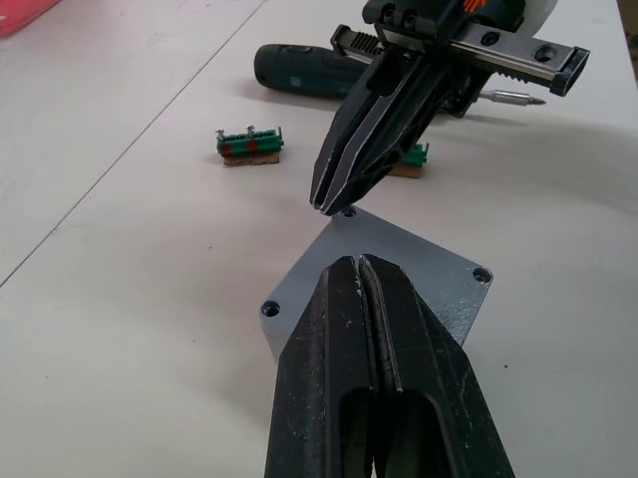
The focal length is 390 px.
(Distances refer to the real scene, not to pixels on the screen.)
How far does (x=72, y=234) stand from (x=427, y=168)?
255 millimetres

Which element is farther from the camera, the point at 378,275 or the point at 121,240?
the point at 121,240

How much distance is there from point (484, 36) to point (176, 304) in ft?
0.661

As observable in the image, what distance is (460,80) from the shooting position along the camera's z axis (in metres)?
0.163

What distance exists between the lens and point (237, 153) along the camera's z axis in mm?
293

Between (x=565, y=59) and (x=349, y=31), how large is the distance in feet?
0.366

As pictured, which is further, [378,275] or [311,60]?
[311,60]

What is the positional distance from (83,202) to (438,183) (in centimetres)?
25.8

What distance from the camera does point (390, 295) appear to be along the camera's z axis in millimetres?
73

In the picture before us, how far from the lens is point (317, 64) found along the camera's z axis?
1.031ft

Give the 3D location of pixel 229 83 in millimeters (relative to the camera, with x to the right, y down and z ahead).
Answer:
(-84, -145, 365)

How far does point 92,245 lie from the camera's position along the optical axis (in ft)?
0.847

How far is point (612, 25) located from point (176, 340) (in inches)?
21.81

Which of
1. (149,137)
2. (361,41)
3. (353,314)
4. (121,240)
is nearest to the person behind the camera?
(353,314)

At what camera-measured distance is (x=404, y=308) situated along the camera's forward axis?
0.070m

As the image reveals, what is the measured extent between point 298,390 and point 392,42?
0.494 ft

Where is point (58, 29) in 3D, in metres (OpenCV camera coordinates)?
(-0.294, -0.235, 0.436)

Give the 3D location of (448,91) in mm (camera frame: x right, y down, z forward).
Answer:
(53, -61, 162)

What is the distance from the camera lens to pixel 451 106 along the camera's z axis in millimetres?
174

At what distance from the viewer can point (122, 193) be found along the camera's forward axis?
0.286 m

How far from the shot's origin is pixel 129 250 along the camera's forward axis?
0.255 metres

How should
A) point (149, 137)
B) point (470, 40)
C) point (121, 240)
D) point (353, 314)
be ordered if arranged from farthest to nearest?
point (149, 137) → point (121, 240) → point (470, 40) → point (353, 314)
